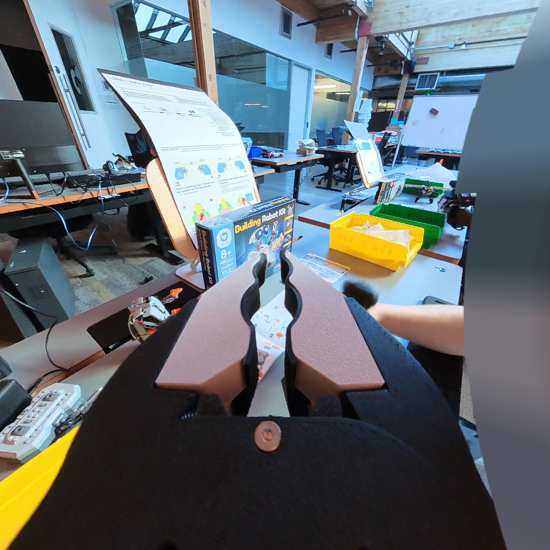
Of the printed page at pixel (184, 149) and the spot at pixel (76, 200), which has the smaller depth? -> The printed page at pixel (184, 149) is in front.
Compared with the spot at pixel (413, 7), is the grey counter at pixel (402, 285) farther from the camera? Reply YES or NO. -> NO
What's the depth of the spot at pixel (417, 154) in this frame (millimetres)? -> I'd say 3757 mm.
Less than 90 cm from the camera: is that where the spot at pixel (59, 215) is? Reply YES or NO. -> NO
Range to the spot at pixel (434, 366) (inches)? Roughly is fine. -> Its depth is about 18 in.
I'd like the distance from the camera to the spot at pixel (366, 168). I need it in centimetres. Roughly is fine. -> 148 cm from the camera.
